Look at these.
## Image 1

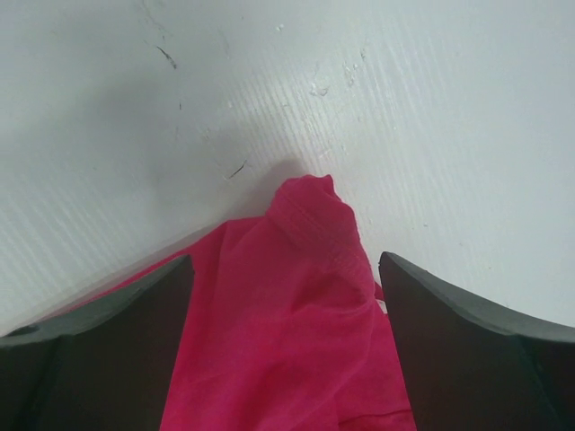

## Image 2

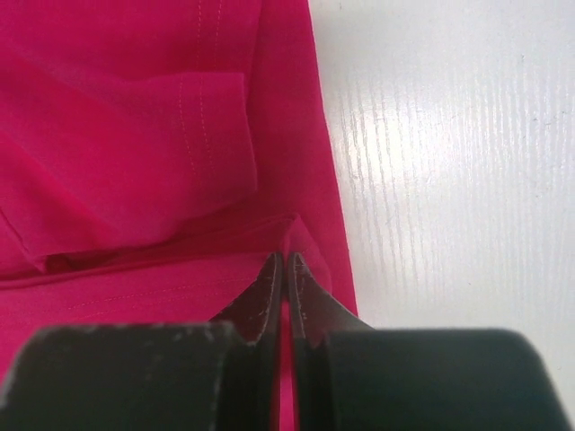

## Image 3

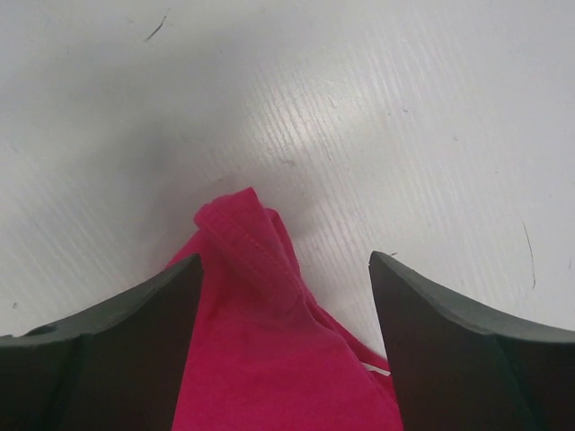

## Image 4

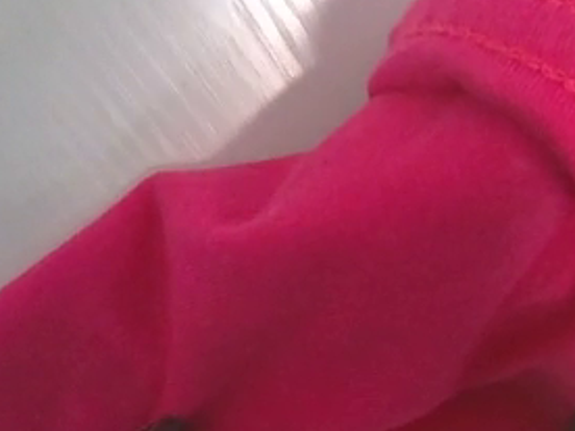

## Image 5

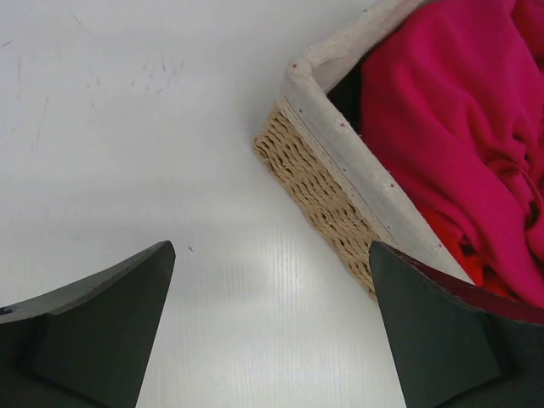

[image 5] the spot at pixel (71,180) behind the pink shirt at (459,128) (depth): 0.105 m.
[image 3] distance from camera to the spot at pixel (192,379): 0.193 m.
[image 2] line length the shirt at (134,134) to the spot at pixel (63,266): 0.074 m.
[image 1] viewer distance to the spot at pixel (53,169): 0.184 m.
